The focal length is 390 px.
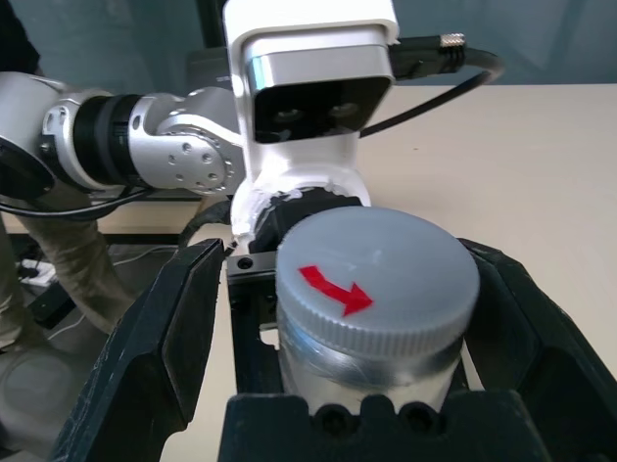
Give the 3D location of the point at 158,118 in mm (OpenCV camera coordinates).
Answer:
(-85, -64, 216)

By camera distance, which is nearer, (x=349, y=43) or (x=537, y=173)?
(x=349, y=43)

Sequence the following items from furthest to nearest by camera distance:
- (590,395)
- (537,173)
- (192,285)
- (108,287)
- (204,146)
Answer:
(108,287) → (537,173) → (204,146) → (192,285) → (590,395)

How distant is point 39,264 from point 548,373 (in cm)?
125.2

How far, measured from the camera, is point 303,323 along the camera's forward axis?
0.094 metres

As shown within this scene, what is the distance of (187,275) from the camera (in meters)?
0.097

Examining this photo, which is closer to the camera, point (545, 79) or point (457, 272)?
point (457, 272)

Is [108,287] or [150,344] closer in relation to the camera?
[150,344]

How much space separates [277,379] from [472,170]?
1.143 ft

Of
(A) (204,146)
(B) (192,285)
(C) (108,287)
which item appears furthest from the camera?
(C) (108,287)

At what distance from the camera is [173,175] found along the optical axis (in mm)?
224

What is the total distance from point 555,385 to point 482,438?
29 millimetres

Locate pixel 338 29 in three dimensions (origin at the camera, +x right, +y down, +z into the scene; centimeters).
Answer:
(1.0, -6.5, 12.3)

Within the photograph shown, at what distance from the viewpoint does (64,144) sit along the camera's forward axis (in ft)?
0.725

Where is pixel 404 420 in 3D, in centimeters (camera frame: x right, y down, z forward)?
(1.5, 3.0, 6.1)

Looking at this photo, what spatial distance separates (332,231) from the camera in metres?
0.112

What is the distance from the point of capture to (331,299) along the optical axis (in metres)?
0.093

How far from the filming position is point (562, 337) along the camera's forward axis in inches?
3.05

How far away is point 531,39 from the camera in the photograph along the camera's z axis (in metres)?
1.028

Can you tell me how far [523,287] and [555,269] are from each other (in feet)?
0.768

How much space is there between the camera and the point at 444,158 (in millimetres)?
417

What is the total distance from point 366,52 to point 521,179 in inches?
12.61

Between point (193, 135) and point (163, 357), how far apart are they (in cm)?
15.9
